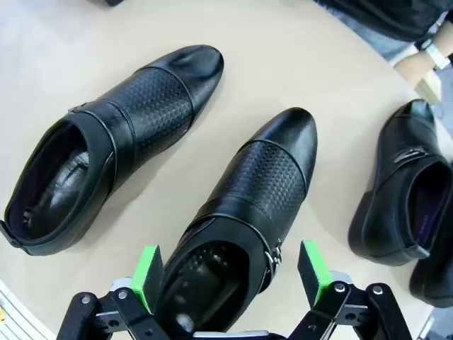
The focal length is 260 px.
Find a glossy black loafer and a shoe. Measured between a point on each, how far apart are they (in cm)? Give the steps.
Glossy black loafer: at (225, 258), depth ≈ 17.6 cm
Shoe: at (124, 115), depth ≈ 18.8 cm
Gap across the image ≈ 13.3 cm
Depth gap = 18.8 − 17.6 = 1.2 cm
Straight-line distance = √(gap across the image² + depth gap²) = √(13.3² + 1.2²) = 13.4 cm
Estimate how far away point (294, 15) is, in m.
0.32
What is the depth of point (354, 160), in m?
0.30
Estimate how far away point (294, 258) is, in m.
0.27
